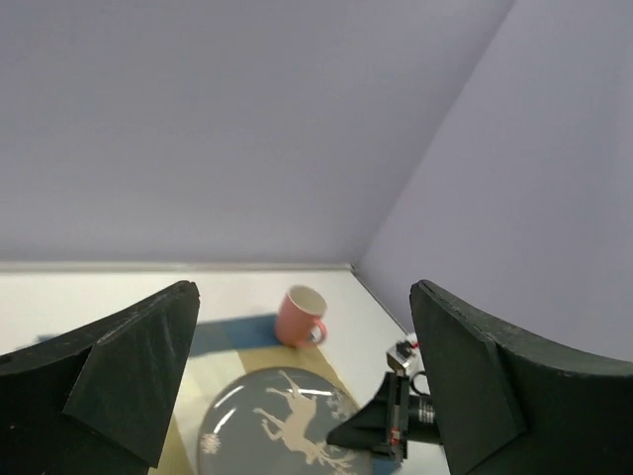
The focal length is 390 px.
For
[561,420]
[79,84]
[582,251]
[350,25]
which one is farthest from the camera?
[582,251]

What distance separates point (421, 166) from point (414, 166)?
0.019 meters

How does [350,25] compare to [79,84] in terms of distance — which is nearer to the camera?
[79,84]

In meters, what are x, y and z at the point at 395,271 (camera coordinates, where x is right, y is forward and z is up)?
(0.213, 1.089, -0.080)

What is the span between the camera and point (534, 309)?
81.0 cm

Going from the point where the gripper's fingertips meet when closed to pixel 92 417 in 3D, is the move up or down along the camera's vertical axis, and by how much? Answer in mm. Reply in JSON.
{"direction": "down", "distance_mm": 21}

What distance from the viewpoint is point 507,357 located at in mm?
76

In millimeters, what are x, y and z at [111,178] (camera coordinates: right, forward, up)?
(-348, 642, 108)

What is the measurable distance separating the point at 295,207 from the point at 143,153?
359 millimetres

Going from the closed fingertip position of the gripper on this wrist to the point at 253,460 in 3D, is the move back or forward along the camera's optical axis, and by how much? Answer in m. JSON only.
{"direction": "forward", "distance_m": 0.309}

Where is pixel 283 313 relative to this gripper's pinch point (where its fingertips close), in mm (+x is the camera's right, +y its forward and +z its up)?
(-62, 582, -116)

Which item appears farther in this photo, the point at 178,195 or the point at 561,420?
the point at 178,195

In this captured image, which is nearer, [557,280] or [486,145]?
[557,280]

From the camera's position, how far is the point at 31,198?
0.597 metres

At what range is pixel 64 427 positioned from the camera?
0.238ft

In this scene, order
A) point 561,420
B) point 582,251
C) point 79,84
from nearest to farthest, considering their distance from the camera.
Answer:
point 561,420 → point 79,84 → point 582,251

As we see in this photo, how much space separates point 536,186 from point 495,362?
858 millimetres

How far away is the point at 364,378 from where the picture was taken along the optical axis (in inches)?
30.26

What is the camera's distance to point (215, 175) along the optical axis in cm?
74.3

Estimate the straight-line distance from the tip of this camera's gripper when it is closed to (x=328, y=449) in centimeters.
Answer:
42.6

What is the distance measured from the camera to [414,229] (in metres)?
1.045

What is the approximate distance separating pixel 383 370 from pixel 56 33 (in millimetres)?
784

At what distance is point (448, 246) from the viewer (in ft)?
3.169

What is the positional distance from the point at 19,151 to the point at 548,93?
3.143ft

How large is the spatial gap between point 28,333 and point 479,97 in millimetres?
996

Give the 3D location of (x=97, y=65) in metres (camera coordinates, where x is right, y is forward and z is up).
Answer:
(-0.310, 0.534, 0.247)

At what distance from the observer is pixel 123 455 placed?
0.093m
